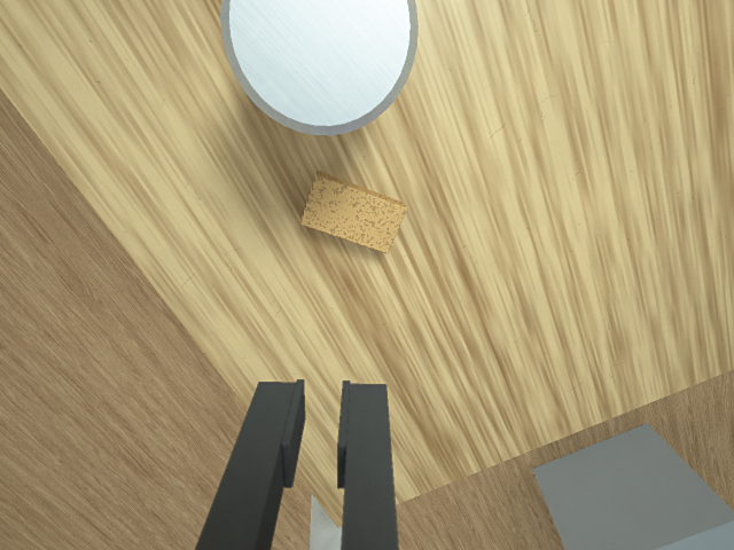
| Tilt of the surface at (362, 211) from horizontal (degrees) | 0° |
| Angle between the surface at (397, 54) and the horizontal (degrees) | 0° |
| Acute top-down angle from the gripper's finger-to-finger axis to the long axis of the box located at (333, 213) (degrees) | 20° |
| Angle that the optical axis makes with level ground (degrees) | 66° |
